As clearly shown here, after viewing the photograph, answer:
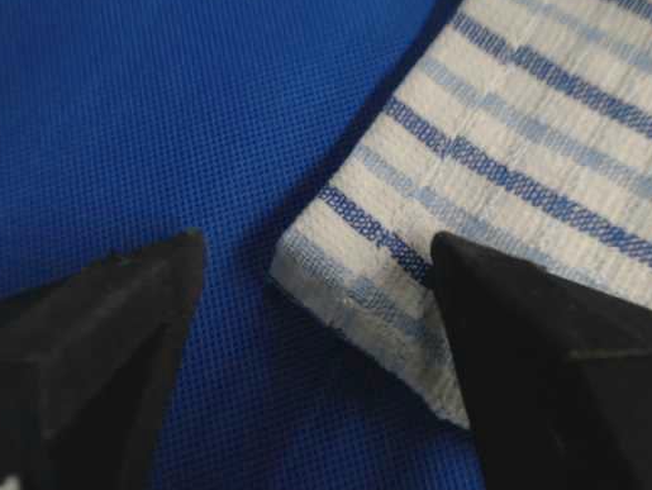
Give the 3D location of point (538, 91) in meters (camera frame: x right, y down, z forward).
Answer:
(0.042, -0.030, 0.159)

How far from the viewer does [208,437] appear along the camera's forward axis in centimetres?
14.2

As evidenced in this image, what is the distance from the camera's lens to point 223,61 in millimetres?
162

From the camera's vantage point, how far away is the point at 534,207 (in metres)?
0.15

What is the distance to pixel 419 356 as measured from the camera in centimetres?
15.1

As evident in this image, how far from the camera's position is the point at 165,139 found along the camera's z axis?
0.16m

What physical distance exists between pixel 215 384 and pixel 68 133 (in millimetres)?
58

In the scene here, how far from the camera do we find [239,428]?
0.14m

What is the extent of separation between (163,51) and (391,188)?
0.185ft

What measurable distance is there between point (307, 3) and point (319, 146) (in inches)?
1.26

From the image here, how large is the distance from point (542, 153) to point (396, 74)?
33 mm

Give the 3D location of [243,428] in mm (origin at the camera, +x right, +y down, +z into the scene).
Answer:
(-14, 32, 142)

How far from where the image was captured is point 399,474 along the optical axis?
13.9 centimetres

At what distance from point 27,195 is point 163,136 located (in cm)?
2.9

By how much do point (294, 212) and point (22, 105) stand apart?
0.06 meters

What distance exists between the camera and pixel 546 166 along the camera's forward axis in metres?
0.15

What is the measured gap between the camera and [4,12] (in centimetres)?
16.5

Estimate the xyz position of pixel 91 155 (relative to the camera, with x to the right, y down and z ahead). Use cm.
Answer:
(-4.6, -1.8, 15.7)
